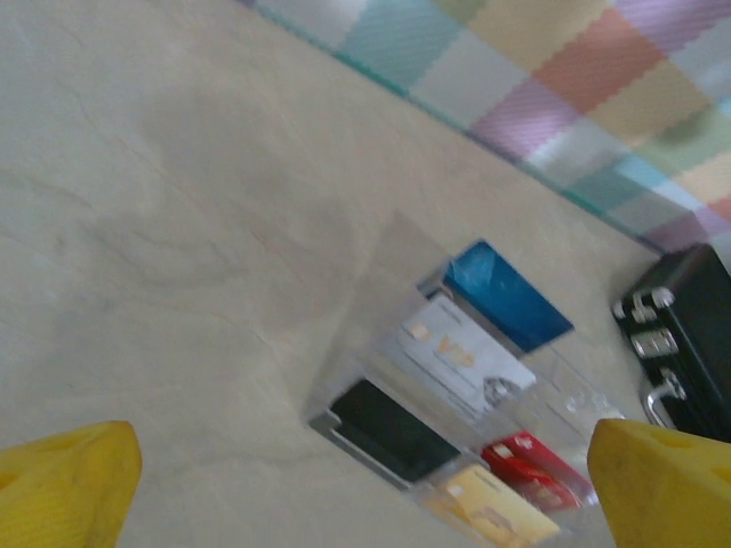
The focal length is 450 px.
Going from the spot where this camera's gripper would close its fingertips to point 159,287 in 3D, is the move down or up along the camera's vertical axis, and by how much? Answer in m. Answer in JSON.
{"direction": "up", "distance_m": 0.028}

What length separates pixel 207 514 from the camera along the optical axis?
0.783ft

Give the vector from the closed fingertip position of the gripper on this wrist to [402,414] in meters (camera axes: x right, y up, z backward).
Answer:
(0.025, -0.049, -0.176)

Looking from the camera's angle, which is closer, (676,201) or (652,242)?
(676,201)

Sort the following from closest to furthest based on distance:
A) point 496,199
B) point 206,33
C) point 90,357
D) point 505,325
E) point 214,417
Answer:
point 90,357 < point 214,417 < point 505,325 < point 206,33 < point 496,199

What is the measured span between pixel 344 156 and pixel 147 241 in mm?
180

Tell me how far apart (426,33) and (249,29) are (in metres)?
0.16

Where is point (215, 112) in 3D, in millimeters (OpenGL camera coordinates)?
(-106, 120, -329)

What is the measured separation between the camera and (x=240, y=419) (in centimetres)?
26.5

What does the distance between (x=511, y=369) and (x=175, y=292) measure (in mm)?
209

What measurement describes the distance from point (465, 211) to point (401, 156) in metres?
0.09

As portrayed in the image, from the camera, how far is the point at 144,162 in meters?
0.29

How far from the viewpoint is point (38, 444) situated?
0.08 meters

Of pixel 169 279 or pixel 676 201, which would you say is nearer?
pixel 169 279

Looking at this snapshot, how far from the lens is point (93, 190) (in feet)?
0.87

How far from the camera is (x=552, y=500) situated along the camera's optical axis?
31.5 centimetres

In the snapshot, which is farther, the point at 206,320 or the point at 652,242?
the point at 652,242

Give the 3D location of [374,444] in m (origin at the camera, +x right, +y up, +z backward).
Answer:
(0.009, -0.107, -0.283)

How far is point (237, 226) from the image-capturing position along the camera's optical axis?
307 mm

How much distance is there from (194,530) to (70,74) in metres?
0.28

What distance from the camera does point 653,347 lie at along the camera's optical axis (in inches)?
19.49

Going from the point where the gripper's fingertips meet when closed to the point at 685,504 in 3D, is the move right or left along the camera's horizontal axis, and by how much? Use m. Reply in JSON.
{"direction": "right", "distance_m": 0.049}

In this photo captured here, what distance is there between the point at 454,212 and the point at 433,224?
3.4 cm

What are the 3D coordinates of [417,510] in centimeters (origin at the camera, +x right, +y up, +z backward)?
(4.0, -16.2, -30.6)

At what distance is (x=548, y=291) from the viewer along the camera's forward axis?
1.559ft

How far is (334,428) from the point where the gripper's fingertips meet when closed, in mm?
198

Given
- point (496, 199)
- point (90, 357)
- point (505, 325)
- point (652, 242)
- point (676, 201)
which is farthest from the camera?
point (652, 242)
